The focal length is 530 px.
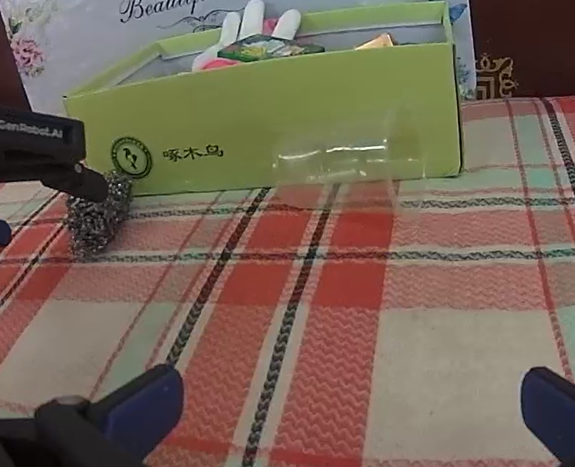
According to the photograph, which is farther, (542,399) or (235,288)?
(235,288)

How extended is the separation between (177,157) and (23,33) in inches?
12.42

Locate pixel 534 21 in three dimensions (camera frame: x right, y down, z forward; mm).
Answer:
(209, -186, 397)

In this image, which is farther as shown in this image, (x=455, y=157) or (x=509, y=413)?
(x=455, y=157)

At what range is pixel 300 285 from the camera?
0.267 metres

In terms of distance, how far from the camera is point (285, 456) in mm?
181

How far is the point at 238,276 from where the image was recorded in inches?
11.11

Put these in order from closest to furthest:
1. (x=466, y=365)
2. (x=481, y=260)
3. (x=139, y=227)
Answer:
1. (x=466, y=365)
2. (x=481, y=260)
3. (x=139, y=227)

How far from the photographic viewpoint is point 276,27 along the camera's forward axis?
16.88 inches

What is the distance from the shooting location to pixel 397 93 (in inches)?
11.80

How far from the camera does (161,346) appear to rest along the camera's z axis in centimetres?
24.7

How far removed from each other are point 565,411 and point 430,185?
238 mm

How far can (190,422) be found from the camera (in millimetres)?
204

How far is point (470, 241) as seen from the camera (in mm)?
269

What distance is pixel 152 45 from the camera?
1.574ft

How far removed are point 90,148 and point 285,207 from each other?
0.531 ft

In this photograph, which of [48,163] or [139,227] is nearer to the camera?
[48,163]

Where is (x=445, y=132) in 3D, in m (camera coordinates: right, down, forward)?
(0.095, -0.061, 0.308)

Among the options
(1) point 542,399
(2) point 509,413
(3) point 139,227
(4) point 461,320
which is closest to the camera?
(1) point 542,399

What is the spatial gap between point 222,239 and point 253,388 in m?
0.122

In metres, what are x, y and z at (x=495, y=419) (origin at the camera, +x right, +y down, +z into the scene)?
(0.075, 0.069, 0.175)

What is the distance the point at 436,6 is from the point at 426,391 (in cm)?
33.6
